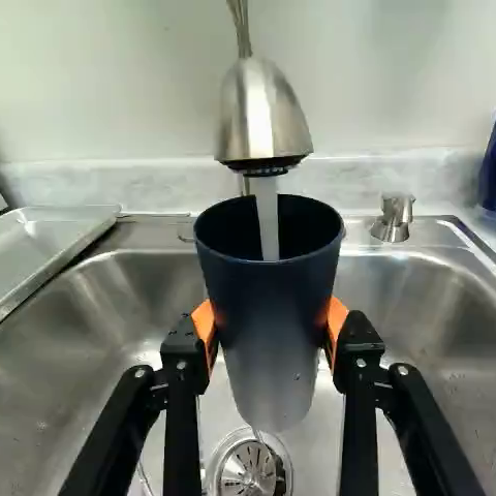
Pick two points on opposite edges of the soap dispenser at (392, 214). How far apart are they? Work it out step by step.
Physical span ~ 6.8 cm
Edges: (388, 242), (397, 192)
Span in the image = sqrt((397 - 388)**2 + (242 - 192)**2) = 51 px
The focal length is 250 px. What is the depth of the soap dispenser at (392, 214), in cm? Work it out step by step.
Depth = focal length * physical span / span in the image = 250 * 6.8 / 51 = 33.3 cm
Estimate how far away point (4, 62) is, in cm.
37.1
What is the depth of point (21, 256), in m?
0.39
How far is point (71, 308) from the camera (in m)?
0.35
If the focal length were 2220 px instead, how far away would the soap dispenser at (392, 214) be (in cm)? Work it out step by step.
Depth = focal length * physical span / span in the image = 2220 * 6.8 / 51 = 296.0 cm
